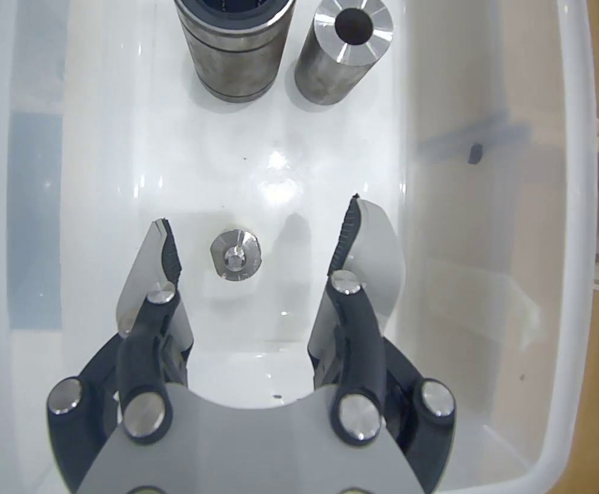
From the camera's point of view, is the dark linear bearing at (234, 27) or the point at (345, 48) farther away?
Answer:
point at (345, 48)
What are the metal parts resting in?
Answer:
A white plastic bin
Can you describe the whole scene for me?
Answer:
An open two-fingered gripper with grey and black parts reaches into a white plastic bin. A small round metal part lies on the bin floor between the fingers, and two larger metal cylinders stand near the far end.
What's the length of the vector from the bin wall at (568, 153) to the spot at pixel (272, 217) in mm? Number only.
Answer:
137
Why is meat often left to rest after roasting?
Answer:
Resting helps the meat hold on to its juices when it is sliced.
Tell me the distance from the viewpoint to the bin wall at (568, 153). (in mm) Number only.
Answer:
99
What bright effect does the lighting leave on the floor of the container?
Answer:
Shiny glare spots
How far is the dark linear bearing at (234, 27) to the point at (345, 48) in mm? Number only.
Answer:
54
